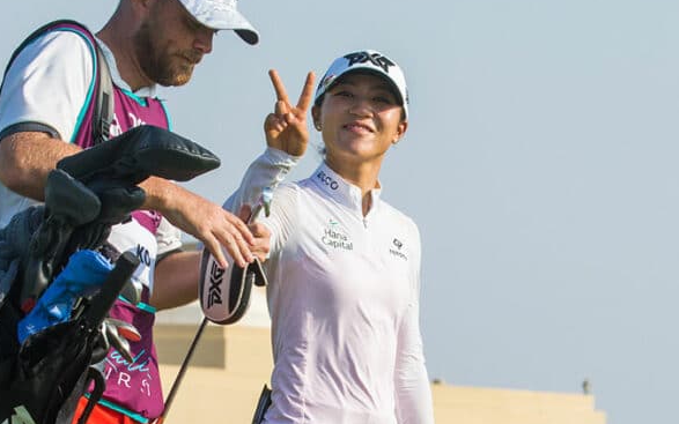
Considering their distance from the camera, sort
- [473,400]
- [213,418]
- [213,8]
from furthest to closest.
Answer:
[473,400]
[213,418]
[213,8]

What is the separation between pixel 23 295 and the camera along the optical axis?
27.6ft

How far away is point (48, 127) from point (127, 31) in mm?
1205

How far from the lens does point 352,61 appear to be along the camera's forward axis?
1191 cm

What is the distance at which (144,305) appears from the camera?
34.7 feet

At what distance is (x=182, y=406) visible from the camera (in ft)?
130

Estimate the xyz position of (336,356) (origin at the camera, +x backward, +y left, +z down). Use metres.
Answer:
(-11.07, 0.01, 0.41)

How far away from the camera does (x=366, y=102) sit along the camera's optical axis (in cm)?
1188

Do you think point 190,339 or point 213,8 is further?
point 190,339

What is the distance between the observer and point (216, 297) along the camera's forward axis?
10518 mm

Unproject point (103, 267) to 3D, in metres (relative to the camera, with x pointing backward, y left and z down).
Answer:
(-8.21, 0.50, 0.12)

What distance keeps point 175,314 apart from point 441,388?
4.38 metres

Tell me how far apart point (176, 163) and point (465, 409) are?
44448mm

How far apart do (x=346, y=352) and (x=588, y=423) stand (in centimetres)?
4332

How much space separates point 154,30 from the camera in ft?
34.7

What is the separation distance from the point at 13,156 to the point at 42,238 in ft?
2.77

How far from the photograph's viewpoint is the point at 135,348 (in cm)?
1050

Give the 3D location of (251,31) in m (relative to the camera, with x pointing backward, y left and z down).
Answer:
(-10.55, 0.24, -0.49)

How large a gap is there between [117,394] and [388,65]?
2048 millimetres

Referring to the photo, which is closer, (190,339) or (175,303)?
(175,303)

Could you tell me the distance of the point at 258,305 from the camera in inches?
2087

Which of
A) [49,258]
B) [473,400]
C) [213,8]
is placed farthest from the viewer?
[473,400]

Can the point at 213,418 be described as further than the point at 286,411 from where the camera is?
Yes
